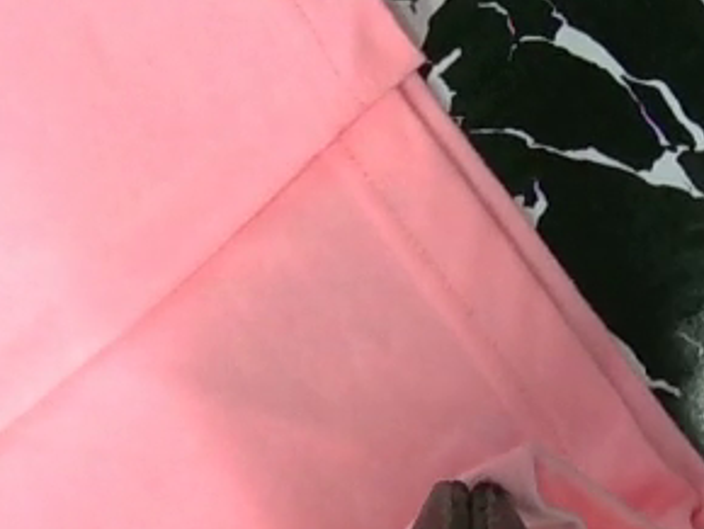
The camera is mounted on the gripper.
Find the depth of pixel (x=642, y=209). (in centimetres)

20.1 centimetres

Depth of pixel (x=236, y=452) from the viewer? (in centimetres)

22.7 centimetres

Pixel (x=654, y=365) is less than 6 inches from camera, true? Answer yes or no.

no

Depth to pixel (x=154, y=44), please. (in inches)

8.9 inches

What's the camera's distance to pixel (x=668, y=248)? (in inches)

7.9 inches

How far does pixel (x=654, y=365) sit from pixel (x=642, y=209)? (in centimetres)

3.4 centimetres

